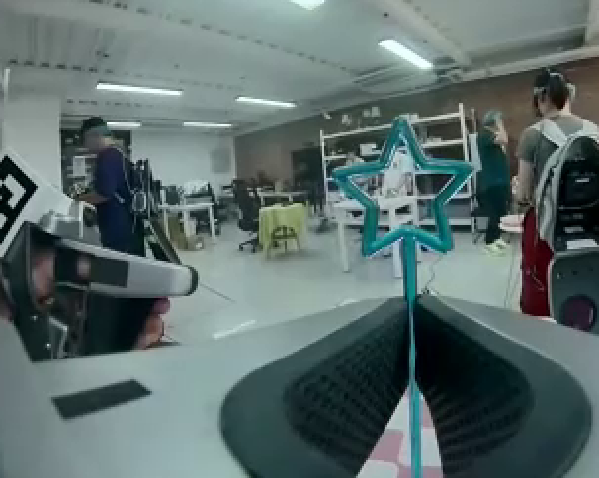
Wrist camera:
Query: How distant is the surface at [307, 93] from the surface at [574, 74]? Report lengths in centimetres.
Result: 448
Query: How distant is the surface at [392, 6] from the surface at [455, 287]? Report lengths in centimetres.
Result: 280
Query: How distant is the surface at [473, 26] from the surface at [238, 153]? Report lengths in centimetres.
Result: 496
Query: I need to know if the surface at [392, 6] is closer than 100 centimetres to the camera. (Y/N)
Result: N
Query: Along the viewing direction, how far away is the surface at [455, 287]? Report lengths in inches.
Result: 99
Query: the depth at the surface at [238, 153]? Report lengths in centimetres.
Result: 618
